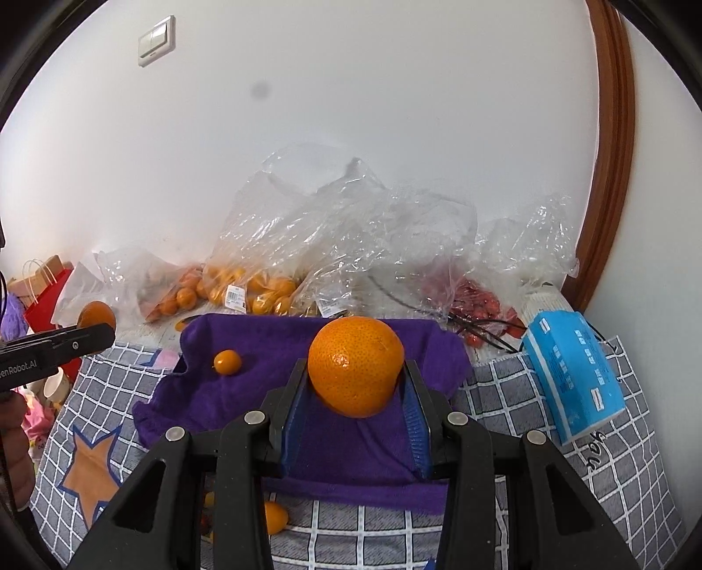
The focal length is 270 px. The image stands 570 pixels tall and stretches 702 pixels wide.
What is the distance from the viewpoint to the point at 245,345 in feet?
1.128

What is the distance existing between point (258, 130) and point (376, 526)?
1.677ft

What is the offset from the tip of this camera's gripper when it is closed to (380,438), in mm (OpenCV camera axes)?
(23, 103, 113)

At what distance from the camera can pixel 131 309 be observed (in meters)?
0.324

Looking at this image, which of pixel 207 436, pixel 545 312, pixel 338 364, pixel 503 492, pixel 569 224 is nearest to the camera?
pixel 207 436

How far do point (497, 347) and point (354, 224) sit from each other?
0.240 metres

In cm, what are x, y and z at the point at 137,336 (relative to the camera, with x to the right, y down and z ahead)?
(-39.3, 7.0, 36.6)

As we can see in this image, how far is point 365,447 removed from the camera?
0.236 meters

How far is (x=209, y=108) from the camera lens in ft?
0.995

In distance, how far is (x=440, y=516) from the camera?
0.175 metres

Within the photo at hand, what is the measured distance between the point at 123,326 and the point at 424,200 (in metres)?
0.521

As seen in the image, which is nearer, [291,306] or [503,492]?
[503,492]

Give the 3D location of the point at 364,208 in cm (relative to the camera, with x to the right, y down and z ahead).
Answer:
(1.0, -10.3, 29.7)

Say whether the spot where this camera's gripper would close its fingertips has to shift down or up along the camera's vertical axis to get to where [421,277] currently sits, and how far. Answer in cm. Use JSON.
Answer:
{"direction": "up", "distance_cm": 6.0}

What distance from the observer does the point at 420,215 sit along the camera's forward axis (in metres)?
0.251

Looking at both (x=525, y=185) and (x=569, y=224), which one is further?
(x=525, y=185)

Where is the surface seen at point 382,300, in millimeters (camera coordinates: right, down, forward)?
(34, 3, 347)

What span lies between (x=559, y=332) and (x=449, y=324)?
0.478 ft

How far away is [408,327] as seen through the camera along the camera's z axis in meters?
0.326

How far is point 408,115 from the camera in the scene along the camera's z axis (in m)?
0.316

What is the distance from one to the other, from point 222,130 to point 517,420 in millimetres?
565

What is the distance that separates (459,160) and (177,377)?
1.605ft

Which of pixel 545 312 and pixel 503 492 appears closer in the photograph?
pixel 503 492

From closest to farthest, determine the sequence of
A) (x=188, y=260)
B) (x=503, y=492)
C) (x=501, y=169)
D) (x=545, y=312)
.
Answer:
(x=503, y=492), (x=545, y=312), (x=501, y=169), (x=188, y=260)

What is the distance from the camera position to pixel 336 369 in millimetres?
100

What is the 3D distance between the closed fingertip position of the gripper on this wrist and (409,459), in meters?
0.157

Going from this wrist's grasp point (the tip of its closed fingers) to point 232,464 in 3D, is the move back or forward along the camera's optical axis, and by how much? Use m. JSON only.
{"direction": "back", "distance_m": 0.074}
